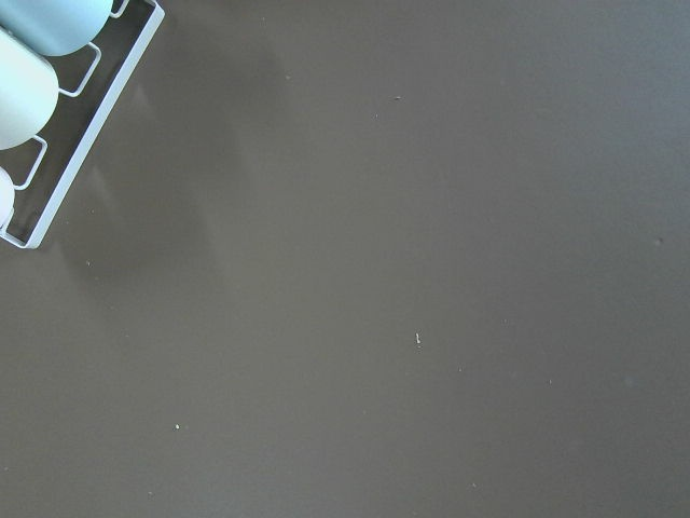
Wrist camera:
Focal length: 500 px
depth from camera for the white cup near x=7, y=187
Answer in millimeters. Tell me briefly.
341 millimetres from the camera.
